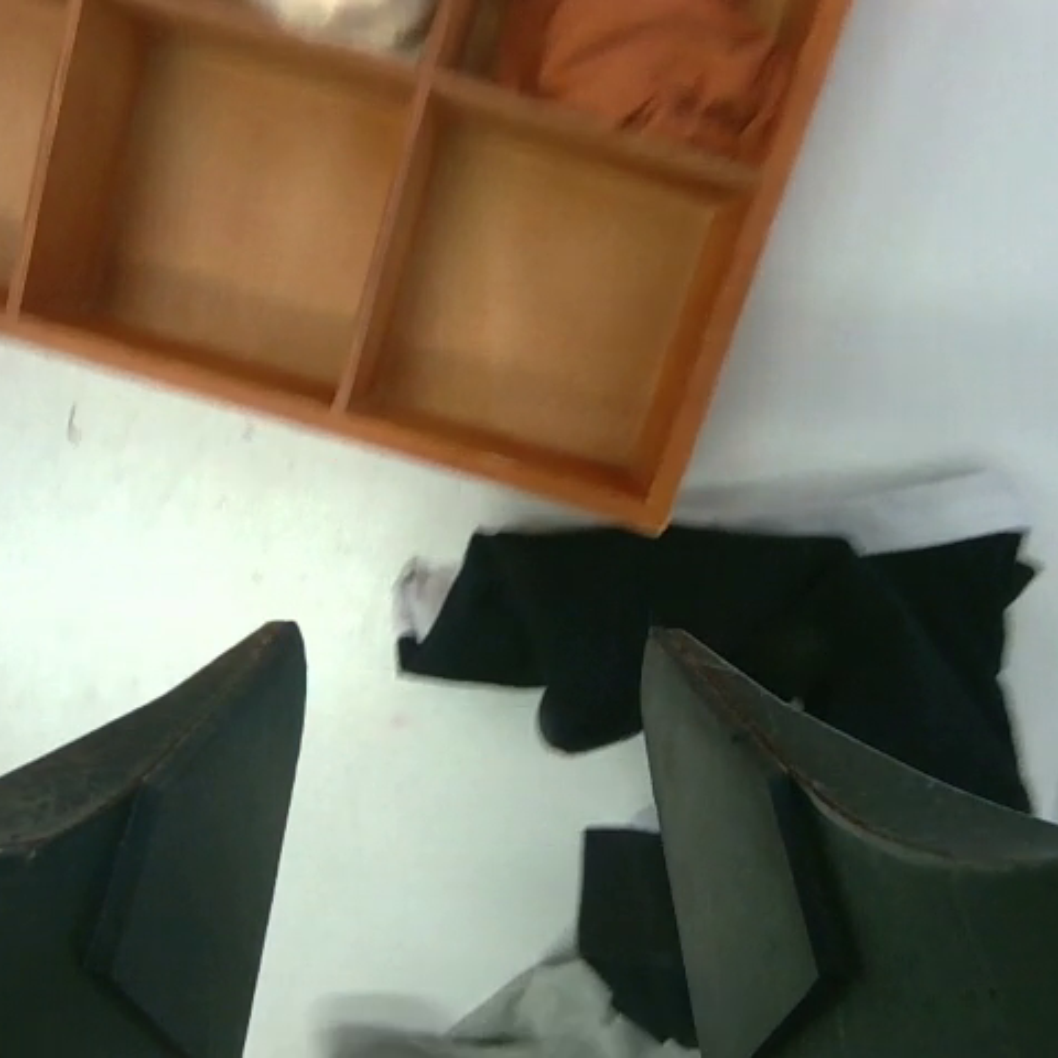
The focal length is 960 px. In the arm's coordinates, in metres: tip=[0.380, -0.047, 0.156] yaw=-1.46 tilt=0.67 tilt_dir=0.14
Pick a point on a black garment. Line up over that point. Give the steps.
Black garment: pixel (862, 633)
Where the gripper would land: (488, 488)
Gap right in the picture ≈ 0.100 m
Gap up in the picture ≈ -0.030 m
Picture right, in the arm's axes = (cos(yaw), sin(yaw)) = (cos(-1.46), sin(-1.46)) = (0.111, -0.994)
Picture up, in the arm's axes = (-sin(yaw), cos(yaw)) = (0.994, 0.111)
Move = gap right · picture right + gap up · picture up = 0.100 · (0.111, -0.994) + (-0.030) · (0.994, 0.111) = (-0.019, -0.103) m
Target = tip + move = (0.380, -0.047) + (-0.019, -0.103) = (0.361, -0.150) m
Length of the move = √((-0.019)² + (-0.103)²) = 0.105 m
Lined up before moving (within 0.02 m)? 0.105 ≥ 0.02, so no
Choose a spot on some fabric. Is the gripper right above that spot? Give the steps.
Fabric: pixel (662, 65)
Where the gripper would land: (488, 488)
Gap right in the picture ≈ 0.043 m
Gap up in the picture ≈ 0.111 m
Picture right, in the arm's axes = (cos(yaw), sin(yaw)) = (cos(-1.46), sin(-1.46)) = (0.111, -0.994)
Picture up, in the arm's axes = (-sin(yaw), cos(yaw)) = (0.994, 0.111)
Move = gap right · picture right + gap up · picture up = 0.043 · (0.111, -0.994) + 0.111 · (0.994, 0.111) = (0.115, -0.030) m
Target = tip + move = (0.380, -0.047) + (0.115, -0.030) = (0.495, -0.077) m
Length of the move = √(0.115² + (-0.030)²) = 0.119 m
Lined up (within 0.02 m)? 0.119 ≥ 0.02, so no
